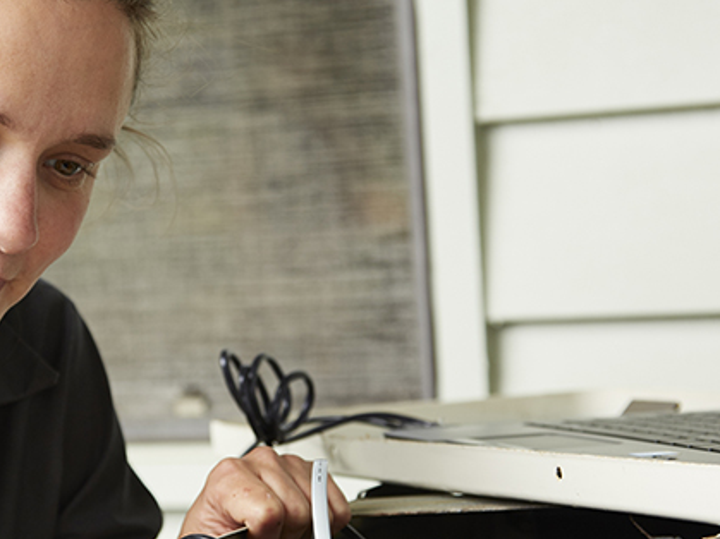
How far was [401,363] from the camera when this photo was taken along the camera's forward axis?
4.97 ft

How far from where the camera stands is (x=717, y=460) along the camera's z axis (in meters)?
0.64

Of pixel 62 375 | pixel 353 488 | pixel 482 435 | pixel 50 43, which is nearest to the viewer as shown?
pixel 50 43

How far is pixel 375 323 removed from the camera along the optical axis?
1.52 m

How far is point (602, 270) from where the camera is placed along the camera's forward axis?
1.43 metres

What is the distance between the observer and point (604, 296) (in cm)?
142

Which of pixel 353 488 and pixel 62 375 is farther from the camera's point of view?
pixel 353 488

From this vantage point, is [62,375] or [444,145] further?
[444,145]

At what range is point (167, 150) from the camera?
1551mm

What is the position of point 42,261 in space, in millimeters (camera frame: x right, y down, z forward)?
(-221, -6, 798)

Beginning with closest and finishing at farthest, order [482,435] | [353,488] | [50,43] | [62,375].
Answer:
1. [50,43]
2. [482,435]
3. [62,375]
4. [353,488]

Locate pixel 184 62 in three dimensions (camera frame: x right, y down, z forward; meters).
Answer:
(-0.23, -0.28, 1.55)

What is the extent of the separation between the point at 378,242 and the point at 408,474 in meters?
0.74

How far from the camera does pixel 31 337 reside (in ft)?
3.42

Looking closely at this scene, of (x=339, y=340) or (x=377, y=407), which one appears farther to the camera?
(x=339, y=340)

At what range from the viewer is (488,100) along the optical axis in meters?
1.45

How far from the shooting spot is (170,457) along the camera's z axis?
1.55 meters

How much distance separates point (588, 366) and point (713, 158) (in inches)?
11.1

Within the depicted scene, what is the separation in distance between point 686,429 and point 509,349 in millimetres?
643

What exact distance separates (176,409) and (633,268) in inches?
24.4

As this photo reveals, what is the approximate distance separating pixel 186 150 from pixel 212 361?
286mm

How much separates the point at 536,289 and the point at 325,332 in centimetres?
28

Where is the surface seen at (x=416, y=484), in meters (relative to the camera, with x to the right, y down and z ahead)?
(0.04, 0.15, 0.79)
